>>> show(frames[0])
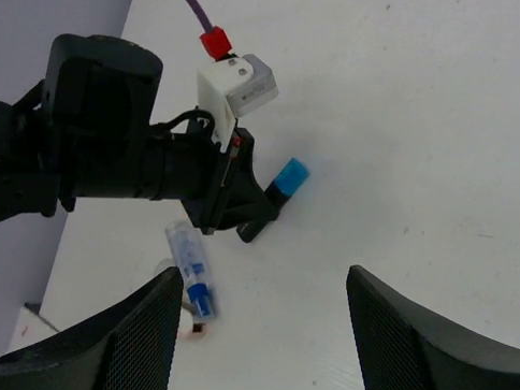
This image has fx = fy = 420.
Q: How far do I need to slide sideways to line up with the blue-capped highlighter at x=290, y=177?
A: right by 22 mm
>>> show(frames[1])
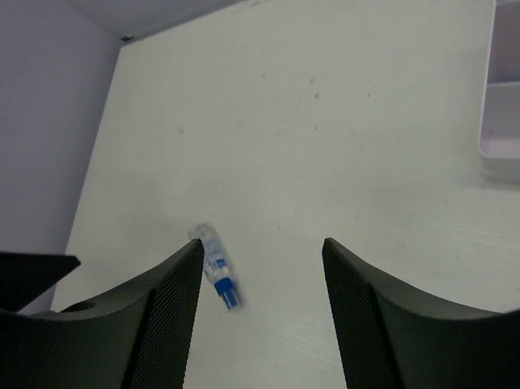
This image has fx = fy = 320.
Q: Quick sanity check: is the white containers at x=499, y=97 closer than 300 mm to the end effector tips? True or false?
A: true
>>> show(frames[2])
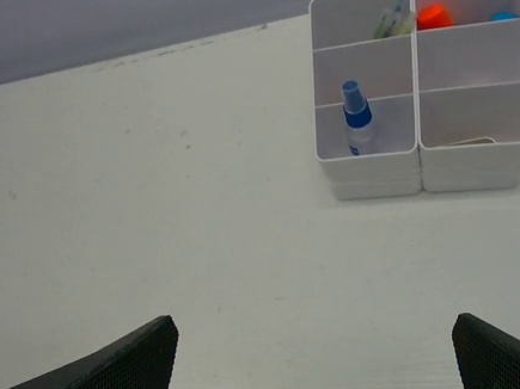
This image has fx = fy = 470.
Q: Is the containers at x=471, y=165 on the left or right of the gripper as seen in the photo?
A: right
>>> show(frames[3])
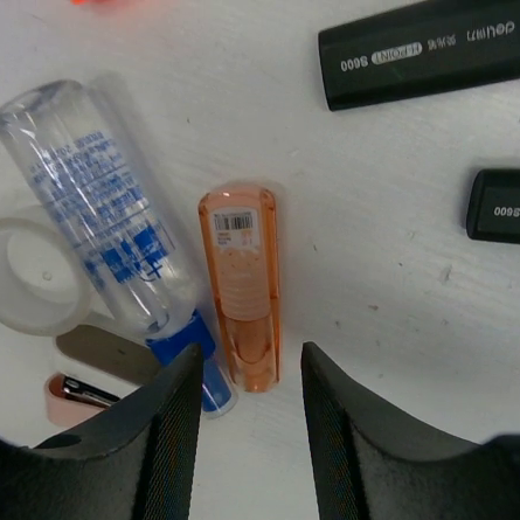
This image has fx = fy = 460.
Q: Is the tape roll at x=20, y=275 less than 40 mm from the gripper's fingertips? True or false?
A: false
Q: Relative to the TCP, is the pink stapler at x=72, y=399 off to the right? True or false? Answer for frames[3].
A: false
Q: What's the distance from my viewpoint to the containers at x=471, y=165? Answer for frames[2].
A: around 424 mm
